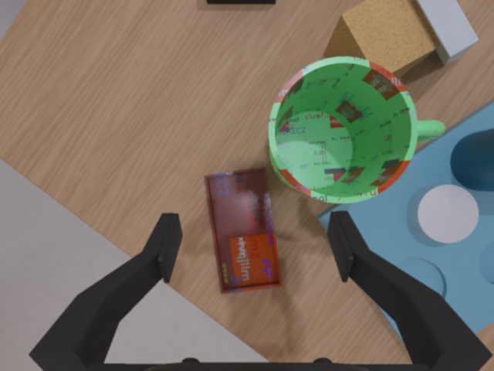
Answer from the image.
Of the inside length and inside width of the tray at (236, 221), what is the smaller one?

5.4cm

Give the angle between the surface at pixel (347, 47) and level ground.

90°

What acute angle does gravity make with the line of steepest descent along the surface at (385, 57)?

90°

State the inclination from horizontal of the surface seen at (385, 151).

89°

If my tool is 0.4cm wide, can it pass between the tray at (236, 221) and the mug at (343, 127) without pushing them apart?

yes

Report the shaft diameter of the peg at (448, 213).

4.8cm

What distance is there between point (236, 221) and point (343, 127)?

13.5cm

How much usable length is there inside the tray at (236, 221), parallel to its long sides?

10.8cm

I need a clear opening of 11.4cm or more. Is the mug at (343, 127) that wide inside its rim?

no

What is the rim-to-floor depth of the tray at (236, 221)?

0.8cm

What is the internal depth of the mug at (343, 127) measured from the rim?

10.1cm

